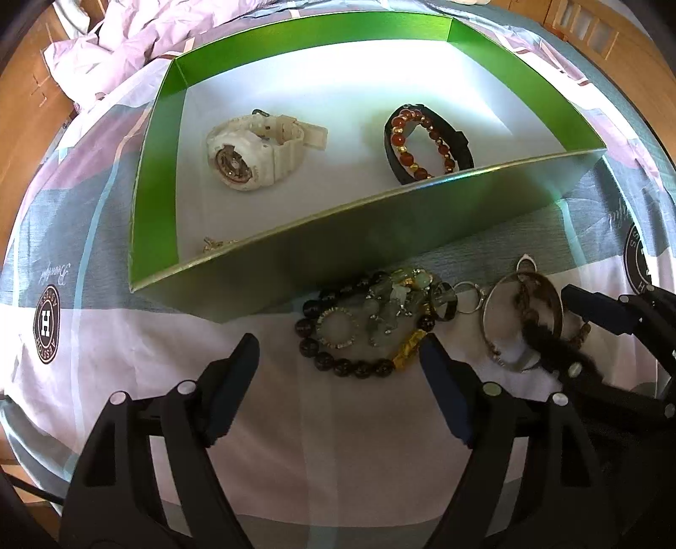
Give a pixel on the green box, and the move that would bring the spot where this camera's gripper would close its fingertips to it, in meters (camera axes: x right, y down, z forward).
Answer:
(380, 237), offset (0.016, -0.047, -0.035)

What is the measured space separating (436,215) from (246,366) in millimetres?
96

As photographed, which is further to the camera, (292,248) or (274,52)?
(274,52)

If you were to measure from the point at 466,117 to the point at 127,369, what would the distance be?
32.9 centimetres

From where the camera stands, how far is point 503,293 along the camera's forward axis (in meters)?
0.132

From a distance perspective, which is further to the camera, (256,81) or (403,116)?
(256,81)

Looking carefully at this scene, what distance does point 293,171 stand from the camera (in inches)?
6.37

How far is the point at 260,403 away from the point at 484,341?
0.406 ft

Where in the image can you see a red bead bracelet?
(427, 144)

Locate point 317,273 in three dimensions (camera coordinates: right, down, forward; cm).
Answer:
(-0.8, 0.2, 10.9)

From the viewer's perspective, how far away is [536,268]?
135mm

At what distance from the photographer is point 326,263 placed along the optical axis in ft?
0.330

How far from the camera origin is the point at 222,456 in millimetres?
104

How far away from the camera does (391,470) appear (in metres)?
0.102

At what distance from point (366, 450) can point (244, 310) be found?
3.70 inches

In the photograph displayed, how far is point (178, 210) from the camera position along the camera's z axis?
11.5cm

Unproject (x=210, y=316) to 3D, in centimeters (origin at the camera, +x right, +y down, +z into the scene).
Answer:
(-6.0, 2.2, 11.0)

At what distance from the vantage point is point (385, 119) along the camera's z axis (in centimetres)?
17.8

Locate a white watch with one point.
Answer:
[254, 152]

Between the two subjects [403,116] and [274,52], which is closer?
[403,116]
